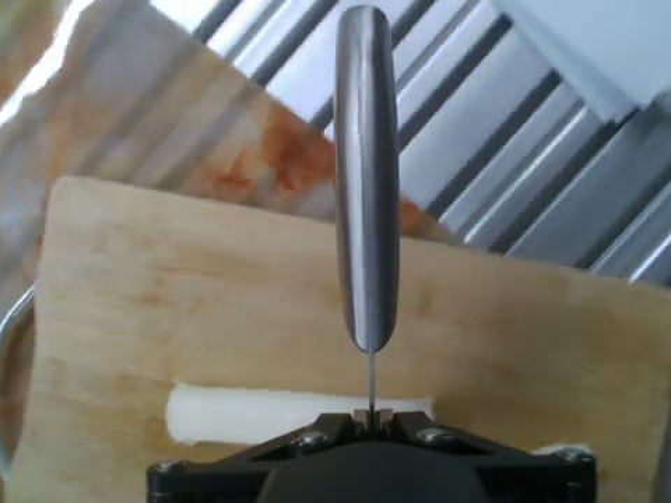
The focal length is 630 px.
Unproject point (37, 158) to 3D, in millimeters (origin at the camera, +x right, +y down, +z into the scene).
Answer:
(-158, -50, 351)

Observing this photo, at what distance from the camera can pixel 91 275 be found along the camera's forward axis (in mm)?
332

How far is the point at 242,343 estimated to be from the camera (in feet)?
1.072

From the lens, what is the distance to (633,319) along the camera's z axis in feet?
1.017

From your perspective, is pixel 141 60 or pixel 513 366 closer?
pixel 513 366

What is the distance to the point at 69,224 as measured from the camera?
33.2 centimetres

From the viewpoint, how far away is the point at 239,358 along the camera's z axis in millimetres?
327

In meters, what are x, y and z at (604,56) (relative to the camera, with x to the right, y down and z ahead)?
(0.140, -0.102, 0.321)

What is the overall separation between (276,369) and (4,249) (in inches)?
6.33

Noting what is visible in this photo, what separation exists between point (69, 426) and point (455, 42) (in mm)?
282

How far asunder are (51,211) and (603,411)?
298 millimetres

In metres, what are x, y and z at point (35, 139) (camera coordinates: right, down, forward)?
(-0.159, -0.060, 0.351)

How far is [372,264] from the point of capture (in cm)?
15.7

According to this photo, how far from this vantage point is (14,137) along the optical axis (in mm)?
352

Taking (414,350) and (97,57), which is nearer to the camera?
(414,350)

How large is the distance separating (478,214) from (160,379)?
0.186 m

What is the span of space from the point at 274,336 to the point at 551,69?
20.1 cm

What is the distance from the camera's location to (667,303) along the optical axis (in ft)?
1.013

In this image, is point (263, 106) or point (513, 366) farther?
point (263, 106)

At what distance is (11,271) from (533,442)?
11.38 inches

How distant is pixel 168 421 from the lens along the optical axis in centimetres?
32.8
